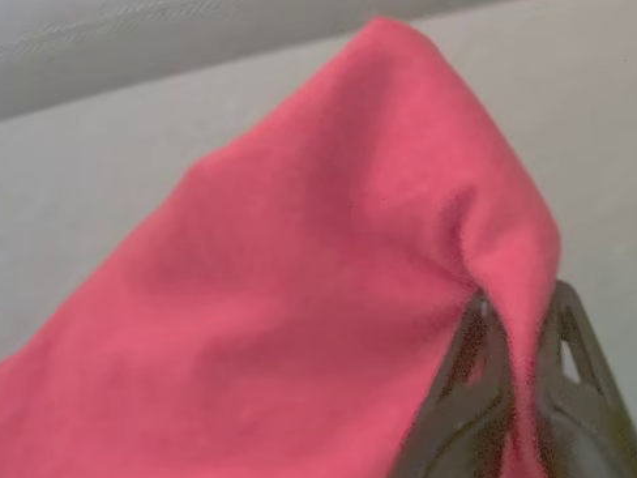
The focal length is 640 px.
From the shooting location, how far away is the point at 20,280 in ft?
0.870

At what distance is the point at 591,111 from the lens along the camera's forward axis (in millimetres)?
219

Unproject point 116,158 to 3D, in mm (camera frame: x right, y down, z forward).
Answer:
(-78, -32, 295)

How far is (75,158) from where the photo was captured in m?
0.306

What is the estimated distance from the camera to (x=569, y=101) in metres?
0.227

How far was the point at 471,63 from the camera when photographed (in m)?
0.262

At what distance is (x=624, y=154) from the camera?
203 mm

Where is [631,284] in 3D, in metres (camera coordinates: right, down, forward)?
(0.090, 0.013, 0.174)

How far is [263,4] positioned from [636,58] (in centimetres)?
26.9

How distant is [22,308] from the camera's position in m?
0.255

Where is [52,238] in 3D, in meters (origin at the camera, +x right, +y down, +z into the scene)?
(-0.094, 0.000, 0.274)

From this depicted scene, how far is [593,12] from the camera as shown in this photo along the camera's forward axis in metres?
0.259

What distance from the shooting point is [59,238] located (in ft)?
0.894
